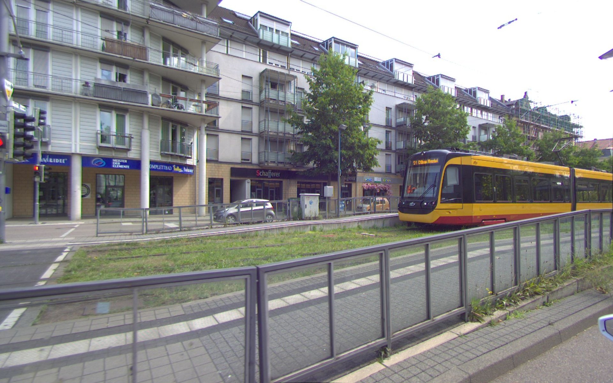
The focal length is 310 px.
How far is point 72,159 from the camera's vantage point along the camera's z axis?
18982 mm

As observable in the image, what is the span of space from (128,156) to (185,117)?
5.04 metres

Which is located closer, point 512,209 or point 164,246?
point 164,246

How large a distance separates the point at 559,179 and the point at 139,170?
93.6 ft

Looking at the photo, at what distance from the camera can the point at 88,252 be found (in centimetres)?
754

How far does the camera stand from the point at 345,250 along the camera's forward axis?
326 inches

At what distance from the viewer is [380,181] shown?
3776 cm

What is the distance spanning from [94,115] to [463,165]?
2112cm

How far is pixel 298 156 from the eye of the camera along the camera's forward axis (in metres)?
26.9

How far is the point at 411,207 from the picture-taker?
1372cm

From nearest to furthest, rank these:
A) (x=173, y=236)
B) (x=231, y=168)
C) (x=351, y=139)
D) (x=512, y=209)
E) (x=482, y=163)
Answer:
(x=173, y=236)
(x=482, y=163)
(x=512, y=209)
(x=351, y=139)
(x=231, y=168)

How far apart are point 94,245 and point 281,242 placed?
16.1 ft

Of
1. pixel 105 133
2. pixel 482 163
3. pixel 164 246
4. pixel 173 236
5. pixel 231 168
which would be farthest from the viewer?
pixel 231 168

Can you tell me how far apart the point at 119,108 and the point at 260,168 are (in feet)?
40.3

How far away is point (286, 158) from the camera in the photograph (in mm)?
29519

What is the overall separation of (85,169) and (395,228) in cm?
2181

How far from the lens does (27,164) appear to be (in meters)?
20.7

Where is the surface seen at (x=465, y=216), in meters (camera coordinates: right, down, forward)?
(6.79, 0.93, 13.60)

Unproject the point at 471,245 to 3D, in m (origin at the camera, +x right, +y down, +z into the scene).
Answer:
(3.57, 1.10, 6.88)

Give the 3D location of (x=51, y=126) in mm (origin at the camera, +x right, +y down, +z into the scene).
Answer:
(-15013, -3782, 18355)

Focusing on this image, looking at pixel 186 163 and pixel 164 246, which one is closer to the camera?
pixel 164 246

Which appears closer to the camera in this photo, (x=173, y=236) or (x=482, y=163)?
(x=173, y=236)

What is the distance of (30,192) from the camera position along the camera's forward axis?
20.8m
